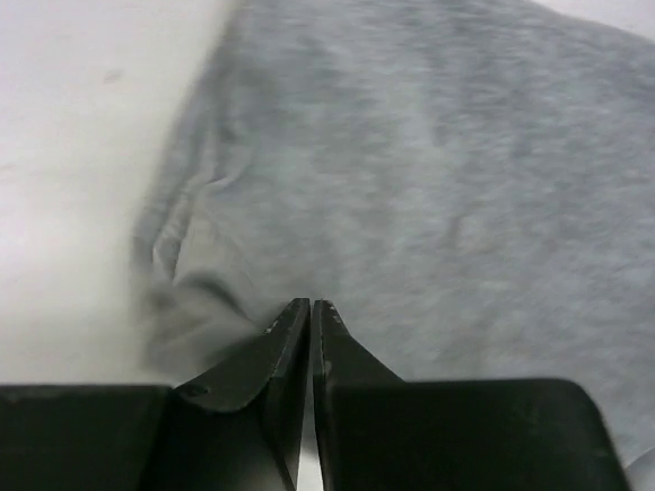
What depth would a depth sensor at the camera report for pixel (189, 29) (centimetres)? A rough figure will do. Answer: 17 cm
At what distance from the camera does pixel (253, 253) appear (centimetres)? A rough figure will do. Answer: 16 cm
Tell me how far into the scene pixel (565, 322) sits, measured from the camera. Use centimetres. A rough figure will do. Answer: 17 cm
